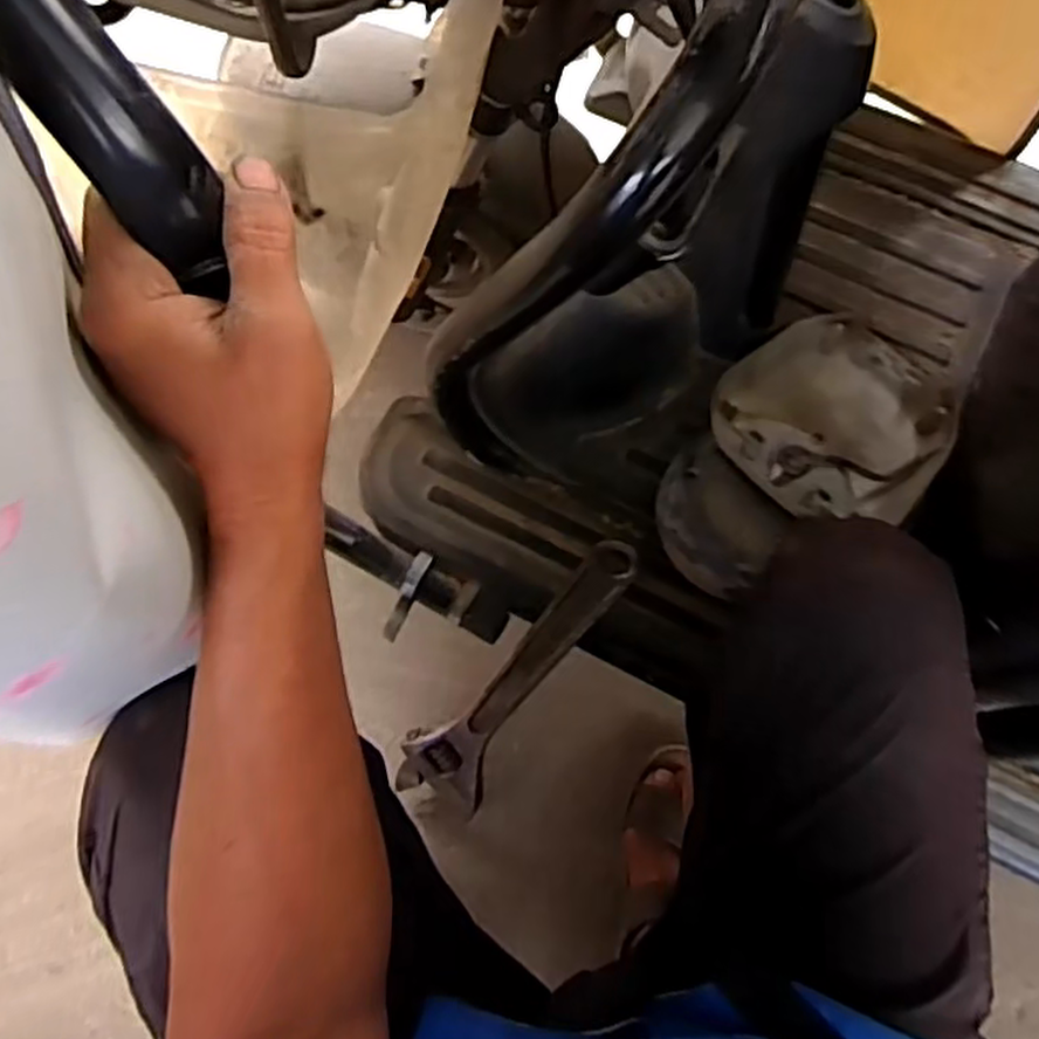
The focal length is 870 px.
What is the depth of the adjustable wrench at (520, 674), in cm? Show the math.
Edge pixels: (608, 540), (436, 792)
True span across the view: about 24.5 cm
Apparent span = sqrt((608 - 436)^2 + (792 - 540)^2) = 305 px
Depth = focal length * true span / apparent span = 870 * 24.5 / 305 = 69.9 cm
